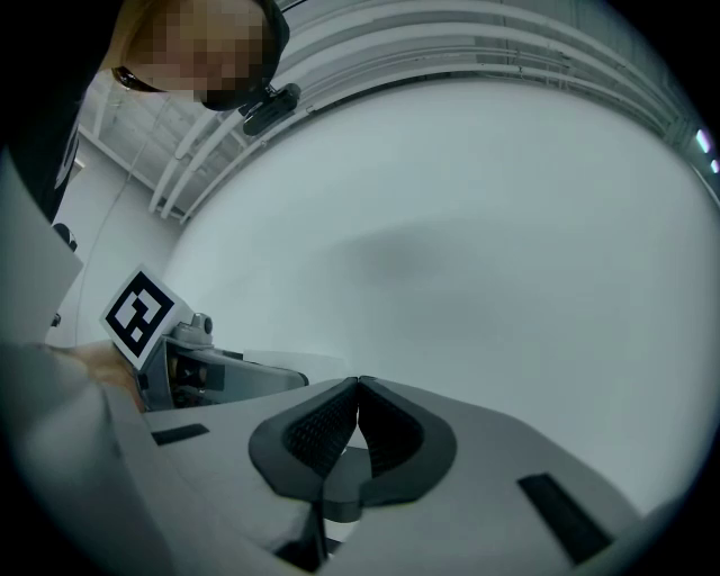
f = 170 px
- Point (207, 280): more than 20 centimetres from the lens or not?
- yes
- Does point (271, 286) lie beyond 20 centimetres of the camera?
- yes
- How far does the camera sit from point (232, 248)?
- ~48.2 centimetres
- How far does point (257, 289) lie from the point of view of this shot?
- ~35.0 centimetres
